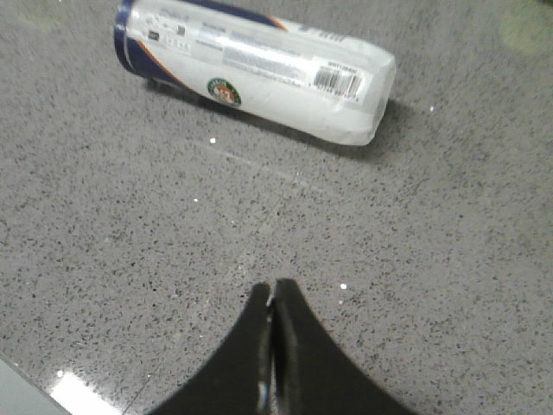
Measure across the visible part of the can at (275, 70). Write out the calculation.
Physical size ≈ 21.7 cm
Opposite edges: (114, 24), (386, 102)
Apparent size = sqrt((386 - 114)^2 + (102 - 24)^2) = 283 px
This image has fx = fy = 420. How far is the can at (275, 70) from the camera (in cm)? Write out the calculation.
Distance = focal length * physical size / apparent size = 420 * 21.7 / 283 = 32.2 cm
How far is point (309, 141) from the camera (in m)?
0.349
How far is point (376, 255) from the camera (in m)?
0.293
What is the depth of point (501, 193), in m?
0.316
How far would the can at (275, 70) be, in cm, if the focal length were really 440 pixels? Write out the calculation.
Distance = focal length * physical size / apparent size = 440 * 21.7 / 283 = 33.7 cm
